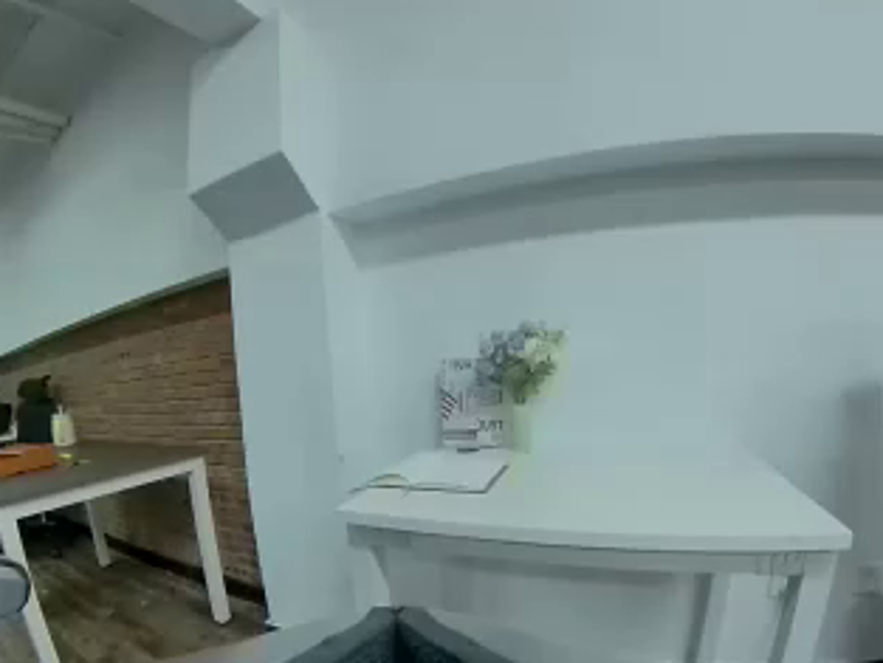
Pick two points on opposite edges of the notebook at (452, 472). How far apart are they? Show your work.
Real span ≈ 25.3 cm
Endpoints: (385, 472), (500, 472)
Span in pixels = 500 - 385 = 115 px
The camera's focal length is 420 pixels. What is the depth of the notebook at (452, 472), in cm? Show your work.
Distance = focal length * real span / span in pixels = 420 * 25.3 / 115 = 92.4 cm
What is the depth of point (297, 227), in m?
1.231
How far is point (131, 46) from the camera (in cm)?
176.1
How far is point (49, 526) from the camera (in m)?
2.749
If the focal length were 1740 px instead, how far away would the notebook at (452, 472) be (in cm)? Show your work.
Distance = focal length * real span / span in pixels = 1740 * 25.3 / 115 = 382.8 cm
